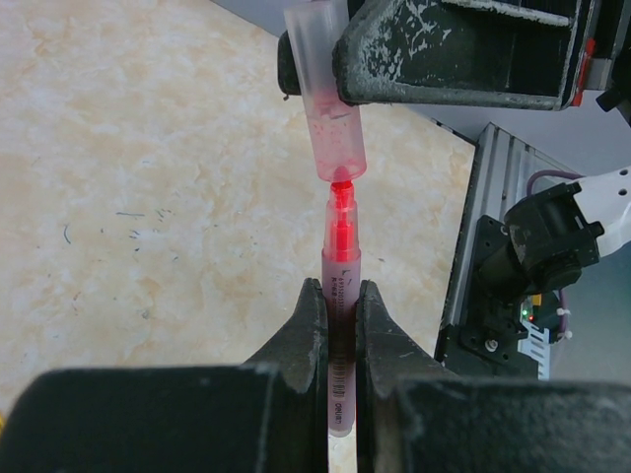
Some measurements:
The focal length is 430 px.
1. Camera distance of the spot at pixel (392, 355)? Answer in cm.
8
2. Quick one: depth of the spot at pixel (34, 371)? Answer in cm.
33
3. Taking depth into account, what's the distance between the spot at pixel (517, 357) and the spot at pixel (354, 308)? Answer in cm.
41
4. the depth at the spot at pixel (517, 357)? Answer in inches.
18
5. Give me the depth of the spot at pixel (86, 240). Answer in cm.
39
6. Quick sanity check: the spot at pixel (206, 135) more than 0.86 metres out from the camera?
No
